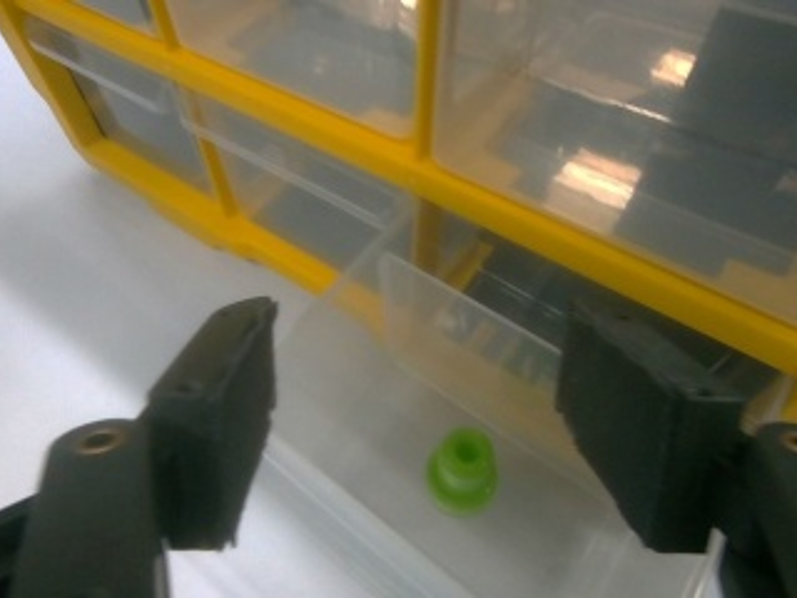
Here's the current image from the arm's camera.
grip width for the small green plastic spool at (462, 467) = 1.0 inches
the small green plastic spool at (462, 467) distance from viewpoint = 7.0 inches
